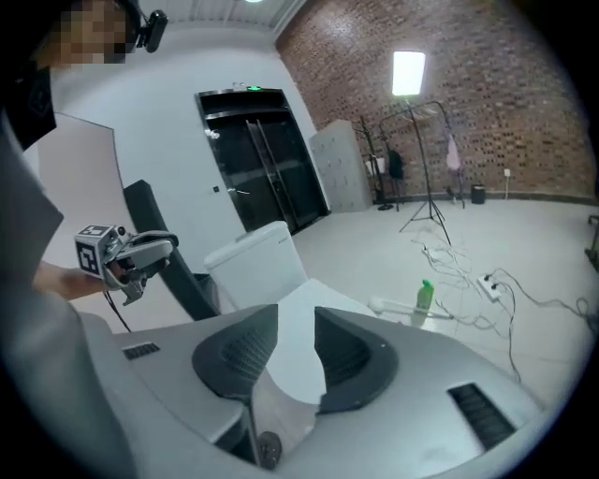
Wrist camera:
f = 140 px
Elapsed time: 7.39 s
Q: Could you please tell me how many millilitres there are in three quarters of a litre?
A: There are 750 millilitres in three quarters of a litre.
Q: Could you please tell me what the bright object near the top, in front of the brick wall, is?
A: A studio lamp on a tripod
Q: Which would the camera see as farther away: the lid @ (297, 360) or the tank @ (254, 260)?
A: The tank
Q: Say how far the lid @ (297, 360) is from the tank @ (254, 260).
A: 0.37 m
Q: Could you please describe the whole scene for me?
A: A gripper with dark, ribbed fingers is in the foreground of a large room with a pale floor, and a white toilet stands just beyond it. A person on the left has a device with a black-and-white marker cube at their hand. In the background there are dark double doors, a brick wall, a lit lamp on a tripod and some cables on the floor.
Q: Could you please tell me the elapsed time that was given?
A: The elapsed time given is 7.39 seconds.
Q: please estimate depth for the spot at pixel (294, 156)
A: 2.92 m
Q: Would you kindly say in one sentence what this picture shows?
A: It shows a wide-angle view over a gripper towards a white toilet in a room with a brick wall, with a person at the left side.
